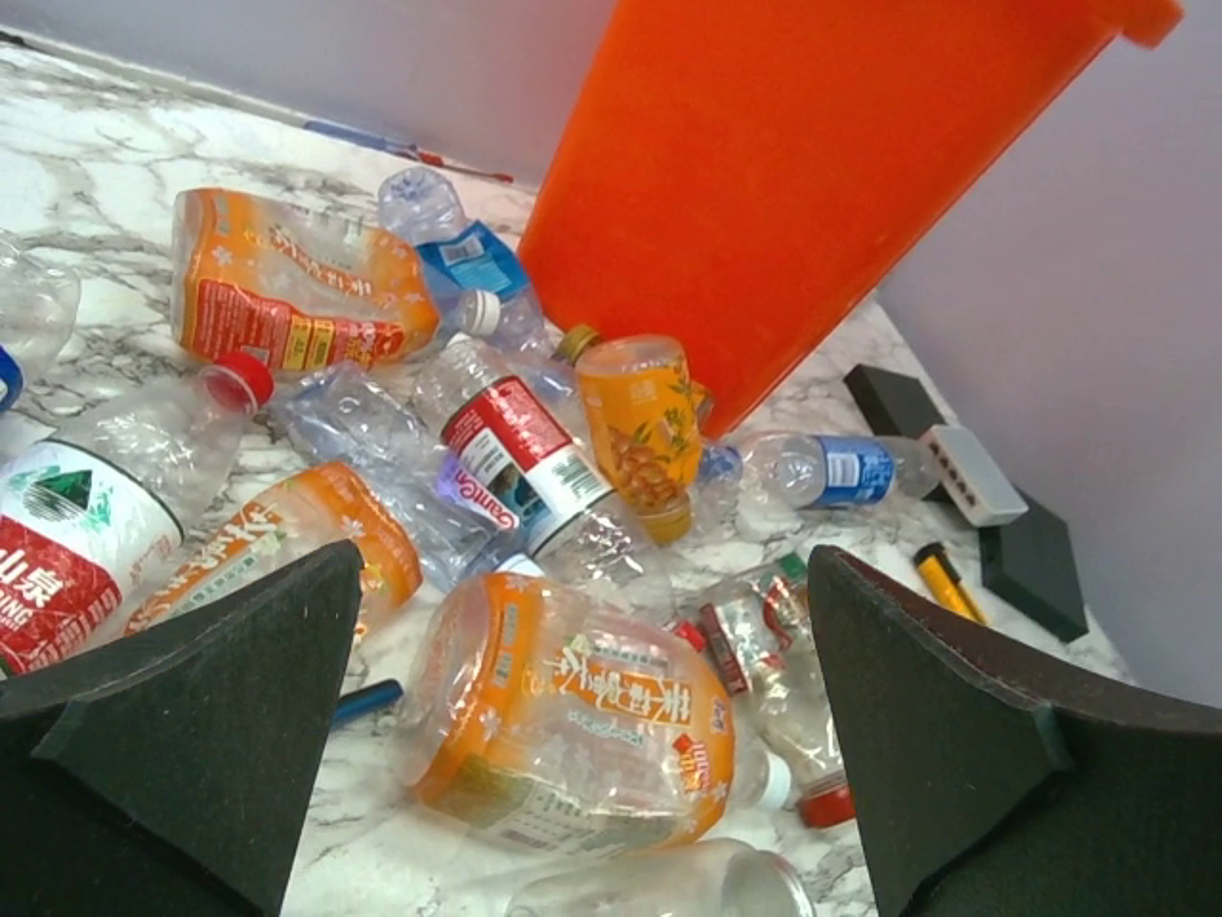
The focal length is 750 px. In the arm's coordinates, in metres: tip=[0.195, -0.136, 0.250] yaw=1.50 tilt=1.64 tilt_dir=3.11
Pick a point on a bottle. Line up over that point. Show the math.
Bottle: pixel (100, 497)
Spot straight below the gripper: (329, 885)
Gap right in the image ≈ -0.133 m
Gap up in the image ≈ 0.110 m
Image right, in the arm's axes = (cos(yaw), sin(yaw)) = (cos(1.50), sin(1.50)) = (0.071, 0.997)
Image up, in the arm's axes = (-sin(yaw), cos(yaw)) = (-0.997, 0.071)
Move = gap right × image right + gap up × image up = -0.133 × (0.071, 0.997) + 0.110 × (-0.997, 0.071) = (-0.119, -0.125) m
Goal = tip + move = (0.195, -0.136) + (-0.119, -0.125) = (0.076, -0.261) m
Length of the move = √((-0.119)² + (-0.125)²) = 0.173 m
Already lined up (within 0.02 m)? 0.173 ≥ 0.02, so no
